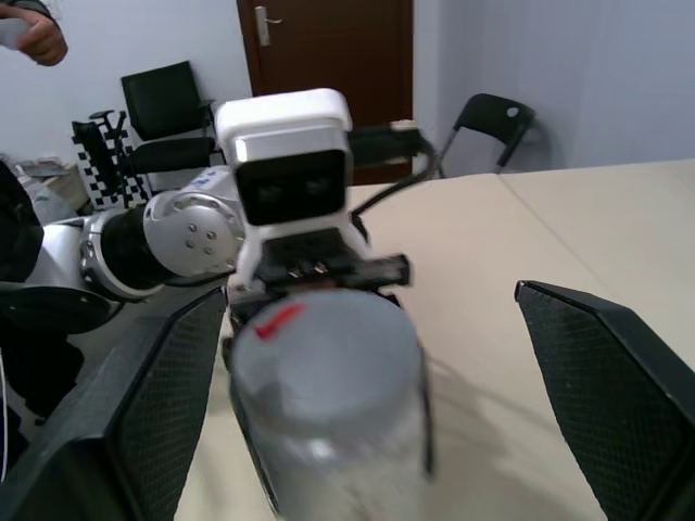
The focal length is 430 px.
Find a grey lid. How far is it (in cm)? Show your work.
Location: (339, 368)
Edge pixels: (234, 370), (419, 353)
Apparent span = √((419 - 234)² + (370 - 353)²) = 186 px
Real span ≈ 4.8 cm
Distance from the camera = focal length · real span / apparent span = 430 · 4.8 / 186 = 11.1 cm
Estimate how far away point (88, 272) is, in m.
0.290
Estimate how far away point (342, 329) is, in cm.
11.5
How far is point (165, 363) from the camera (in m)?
0.068
